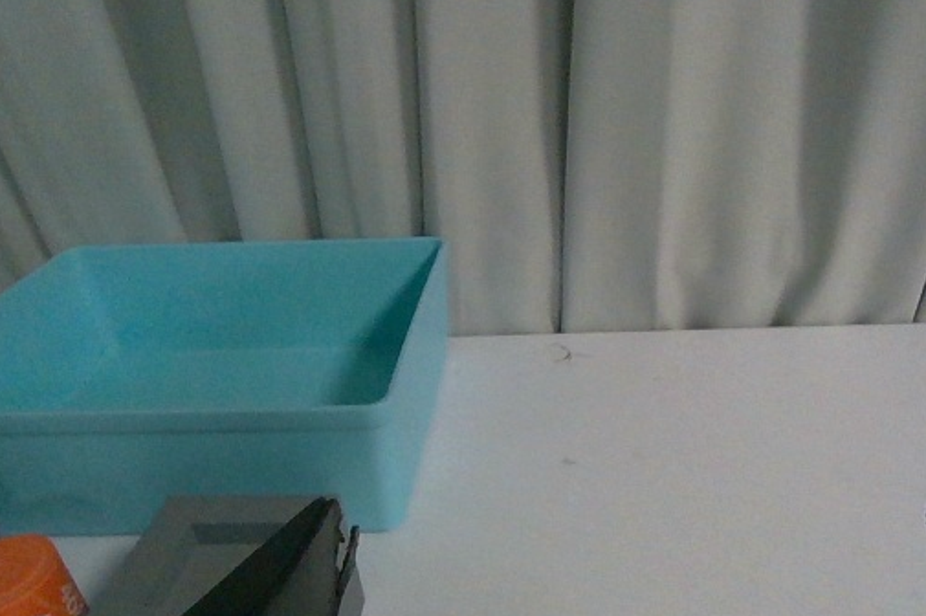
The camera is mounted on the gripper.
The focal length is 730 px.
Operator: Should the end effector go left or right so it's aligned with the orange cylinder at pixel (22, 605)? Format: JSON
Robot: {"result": "left"}
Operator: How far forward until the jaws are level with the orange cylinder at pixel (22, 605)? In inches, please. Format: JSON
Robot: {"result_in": 5.7}
